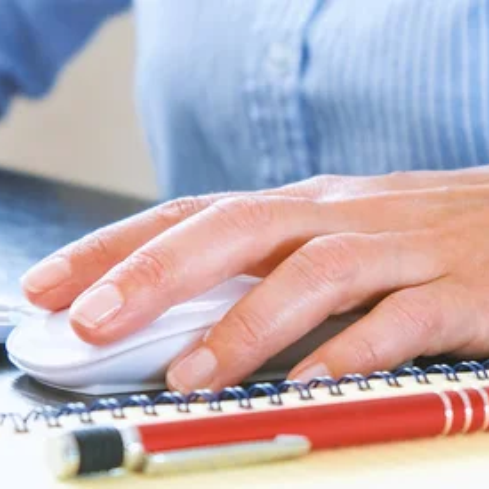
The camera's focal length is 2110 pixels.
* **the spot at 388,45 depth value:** 0.799 m
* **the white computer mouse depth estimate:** 0.554 m
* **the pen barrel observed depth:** 0.485 m
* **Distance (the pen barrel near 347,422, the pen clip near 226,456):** 0.033 m
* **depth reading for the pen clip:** 0.470 m
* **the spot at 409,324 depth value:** 0.568 m
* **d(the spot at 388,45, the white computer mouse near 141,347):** 0.286 m
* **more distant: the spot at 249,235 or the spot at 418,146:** the spot at 418,146
